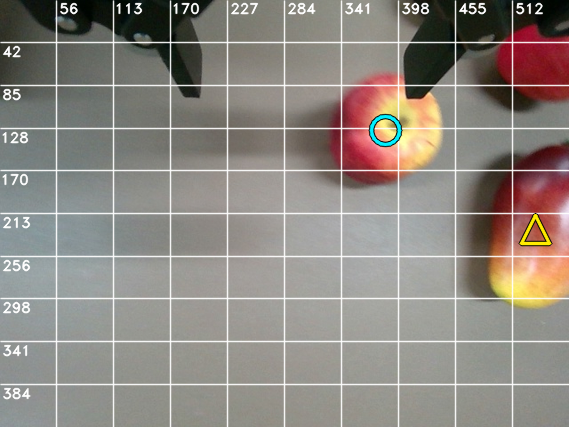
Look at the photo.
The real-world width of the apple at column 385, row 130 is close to 7.3 centimeters.
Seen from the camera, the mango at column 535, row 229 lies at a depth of 22.6 centimeters.
